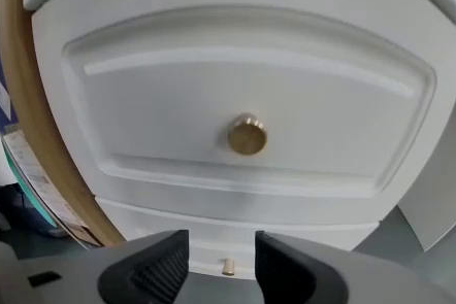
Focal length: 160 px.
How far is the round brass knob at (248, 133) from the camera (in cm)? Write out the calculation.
Real size ≈ 1.9 cm
Endpoints: (231, 149), (260, 123)
Size in the image = √((260 − 231)² + (149 − 123)²) = 39 px
Distance from the camera = focal length × real size / size in the image = 160 × 1.9 / 39 = 7.8 cm
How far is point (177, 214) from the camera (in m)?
0.159
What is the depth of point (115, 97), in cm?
9.2
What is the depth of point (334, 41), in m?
0.059
